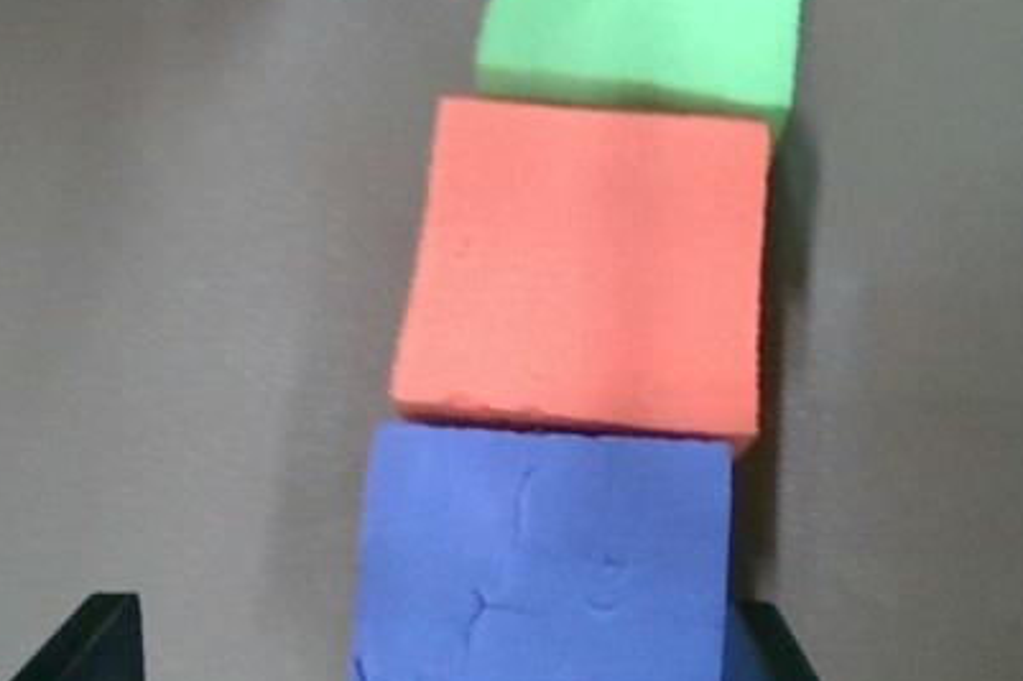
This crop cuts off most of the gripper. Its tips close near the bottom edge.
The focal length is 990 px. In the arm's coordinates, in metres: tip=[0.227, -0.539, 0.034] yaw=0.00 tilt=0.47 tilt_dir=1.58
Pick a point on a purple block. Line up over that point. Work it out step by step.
Purple block: pixel (542, 654)
Going straight down, the gripper lands at: (435, 653)
Gap right in the picture: about 0.017 m
Gap up in the picture: about 0.000 m
Picture right, in the arm's axes = (cos(yaw), sin(yaw)) = (cos(0.00), sin(0.00)) = (1.000, 0.000)
Picture up, in the arm's axes = (-sin(yaw), cos(yaw)) = (0.000, 1.000)
Move = gap right * picture right + gap up * picture up = 0.017 * (1.000, 0.000) + 0.000 * (0.000, 1.000) = (0.017, 0.000) m
Goal = tip + move = (0.227, -0.539) + (0.017, 0.000) = (0.244, -0.539) m
Distance to move = sqrt(0.017^2 + 0.000^2) = 0.017 m
Lined up already (within 0.02 m)? 0.017 < 0.02, so yes
